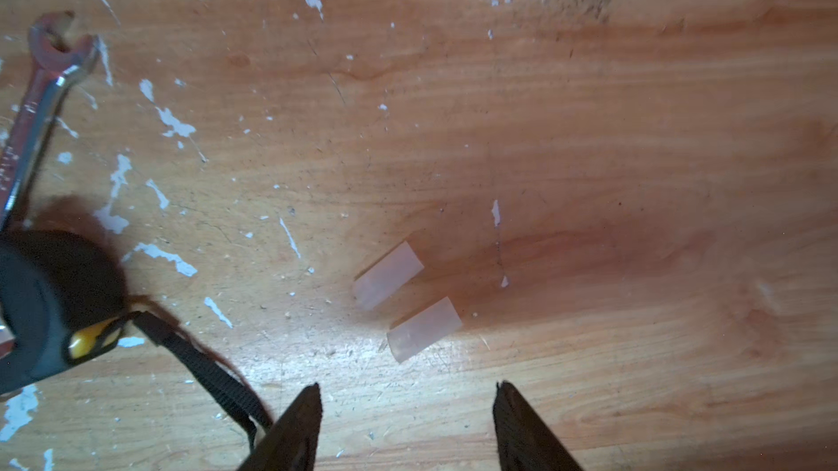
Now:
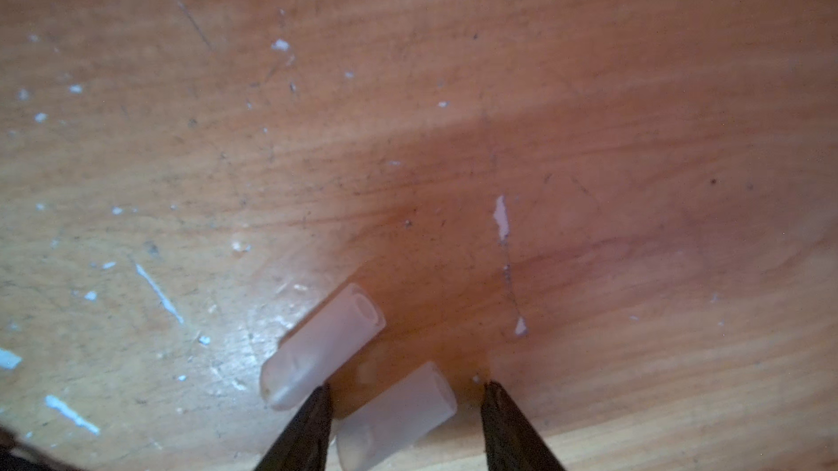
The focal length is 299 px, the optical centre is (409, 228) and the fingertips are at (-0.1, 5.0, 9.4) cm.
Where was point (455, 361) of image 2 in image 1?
[463, 299]
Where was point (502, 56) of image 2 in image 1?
[501, 124]
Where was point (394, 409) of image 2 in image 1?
[424, 325]
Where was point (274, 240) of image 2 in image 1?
[363, 212]
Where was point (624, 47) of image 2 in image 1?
[567, 125]
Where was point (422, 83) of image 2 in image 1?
[456, 133]
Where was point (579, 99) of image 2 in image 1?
[542, 150]
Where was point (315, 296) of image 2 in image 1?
[382, 249]
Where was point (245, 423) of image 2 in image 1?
[326, 329]
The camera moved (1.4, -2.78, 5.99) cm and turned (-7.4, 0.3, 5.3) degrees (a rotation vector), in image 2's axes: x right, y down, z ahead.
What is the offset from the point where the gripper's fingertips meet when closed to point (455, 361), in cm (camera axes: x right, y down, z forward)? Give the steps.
In image 1: (463, 299)
Lens distortion: small
Corrected for the turn = (463, 299) rotated by (7.4, -0.3, -5.3) degrees = (465, 254)
Parallax in y = 254 - 361 = -107 px
Pixels from centre = 254 - 228 = 26 px
Depth = (focal length * move down - pixels from centre * move ahead) / parallax = (299 * (-2.78) - 26 * 5.99) / (-107) = (-831.22 - 155.74) / (-107) = -986.96 / (-107) = 9.2 cm
Right of the camera: about 1.4 cm
Down from the camera: about 3.8 cm
Offset = (right, down, depth) - fingertips = (1.4, 3.8, 9.2) - (-0.1, 5.0, 9.4) = (1.5, -1.2, -0.2) cm
Between the fingers? maybe
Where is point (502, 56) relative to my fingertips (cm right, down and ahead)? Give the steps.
In image 1: (501, 124)
Lens distortion: small
Corrected for the turn = (501, 124) rotated by (7.4, -0.3, -5.3) degrees = (492, 70)
Parallax in y = 70 - 56 = 14 px
Pixels from centre = 70 - 228 = -158 px
Depth = (focal length * move down - pixels from centre * move ahead) / parallax = (299 * (-2.78) - (-158) * 5.99) / 14 = (-831.22 - (-946.42)) / 14 = 115.2 / 14 = 8.2 cm
Right of the camera: about 2.6 cm
Down from the camera: about -4.4 cm
Offset = (right, down, depth) - fingertips = (2.6, -4.4, 8.2) - (-0.1, 5.0, 9.4) = (2.7, -9.4, -1.2) cm
Between the fingers? no
